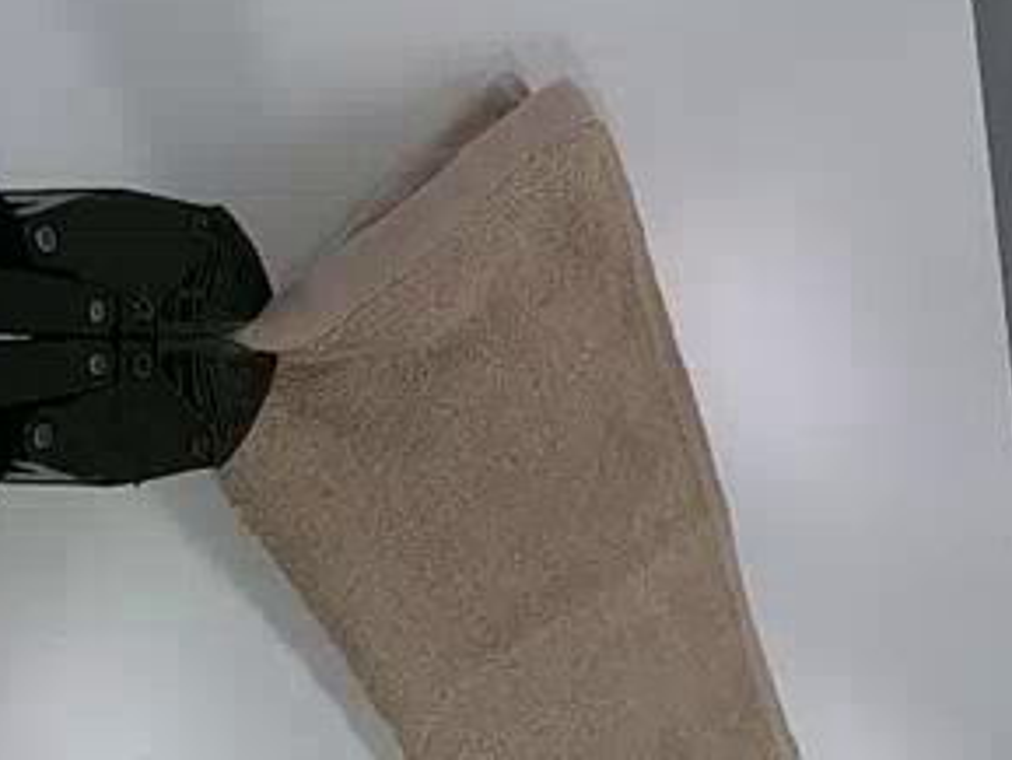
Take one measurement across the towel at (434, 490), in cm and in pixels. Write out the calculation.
Actual size: about 18.9 cm
Edges: (263, 544), (694, 409)
Size in the image = sqrt((694 - 263)^2 + (544 - 409)^2) = 452 px
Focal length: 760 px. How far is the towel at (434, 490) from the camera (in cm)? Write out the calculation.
Distance = focal length * actual size / size in the image = 760 * 18.9 / 452 = 31.8 cm
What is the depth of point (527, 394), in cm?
30.2
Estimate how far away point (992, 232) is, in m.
0.39
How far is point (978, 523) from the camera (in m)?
0.46
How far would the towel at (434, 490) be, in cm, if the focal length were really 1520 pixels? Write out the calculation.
Distance = focal length * actual size / size in the image = 1520 * 18.9 / 452 = 63.6 cm
